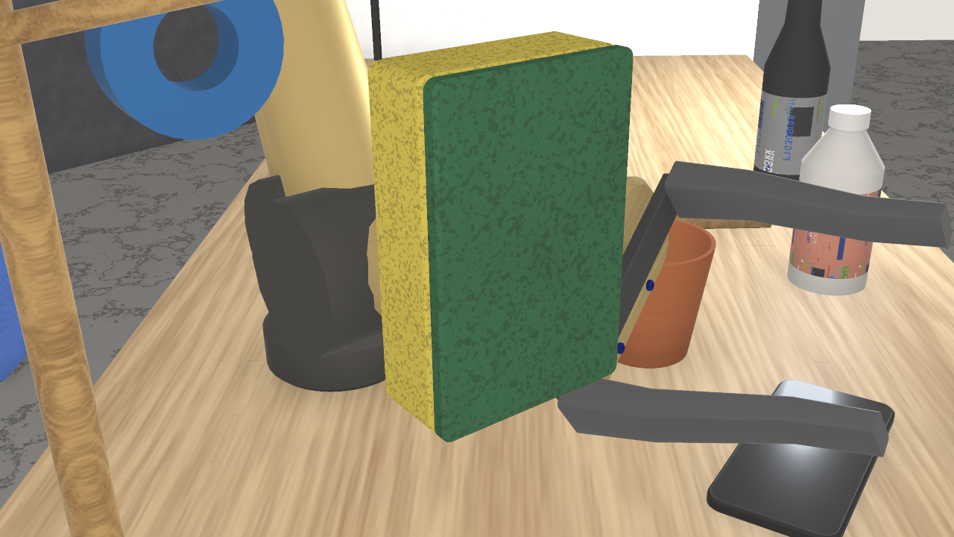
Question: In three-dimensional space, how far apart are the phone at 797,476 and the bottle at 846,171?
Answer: Approx. 288 millimetres

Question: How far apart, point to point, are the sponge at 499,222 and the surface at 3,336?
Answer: Approx. 2075 millimetres

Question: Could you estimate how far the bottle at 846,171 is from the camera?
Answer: Approx. 746 millimetres

